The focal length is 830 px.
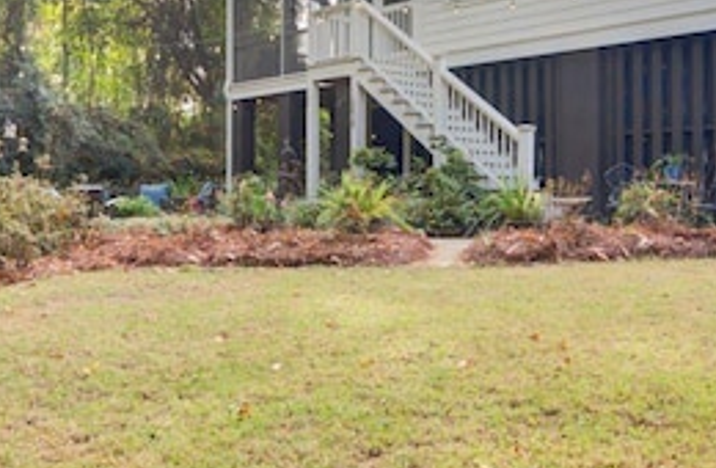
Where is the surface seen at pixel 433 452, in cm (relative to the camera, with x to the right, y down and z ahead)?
(26, 73, 288)

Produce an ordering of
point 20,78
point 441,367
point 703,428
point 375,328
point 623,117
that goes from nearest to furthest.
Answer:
point 703,428 < point 441,367 < point 375,328 < point 623,117 < point 20,78

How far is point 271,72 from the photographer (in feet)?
51.1

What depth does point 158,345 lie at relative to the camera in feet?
14.3

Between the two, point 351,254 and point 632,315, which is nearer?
point 632,315

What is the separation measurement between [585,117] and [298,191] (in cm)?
543

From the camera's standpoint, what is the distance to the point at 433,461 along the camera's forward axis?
111 inches

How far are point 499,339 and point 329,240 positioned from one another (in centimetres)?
399

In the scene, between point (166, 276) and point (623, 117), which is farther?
point (623, 117)

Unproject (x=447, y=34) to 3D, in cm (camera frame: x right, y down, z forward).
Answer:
(137, -307, 1245)

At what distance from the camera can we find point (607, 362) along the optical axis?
12.1 ft

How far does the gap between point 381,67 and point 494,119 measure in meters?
2.41

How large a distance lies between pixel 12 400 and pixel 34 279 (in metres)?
3.41

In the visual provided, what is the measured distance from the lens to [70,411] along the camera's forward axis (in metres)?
3.49

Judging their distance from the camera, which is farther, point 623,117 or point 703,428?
point 623,117

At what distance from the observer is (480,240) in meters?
7.62

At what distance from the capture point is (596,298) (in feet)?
16.5

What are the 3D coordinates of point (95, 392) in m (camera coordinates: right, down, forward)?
(-1.13, 0.67, 3.70)

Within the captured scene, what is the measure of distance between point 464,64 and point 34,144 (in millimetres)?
8726

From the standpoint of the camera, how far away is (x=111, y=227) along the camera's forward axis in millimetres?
9653

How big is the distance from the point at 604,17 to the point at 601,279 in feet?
18.9

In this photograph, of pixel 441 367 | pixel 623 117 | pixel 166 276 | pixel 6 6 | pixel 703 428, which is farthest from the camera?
pixel 6 6

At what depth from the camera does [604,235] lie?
23.9ft
